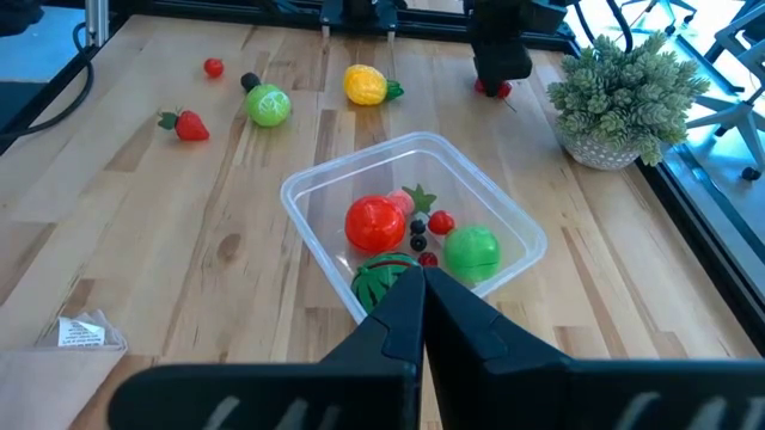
### I need the width of the green ball @ (471, 250). Reply in plain English.
A grasp on the green ball @ (471, 250) requires a jaw opening of about 45 millimetres.

### What depth would a depth sensor at the camera report for the red tomato @ (377, 223)? Reply in plain English.
The distance between the lens and the red tomato @ (377, 223) is 328 millimetres.

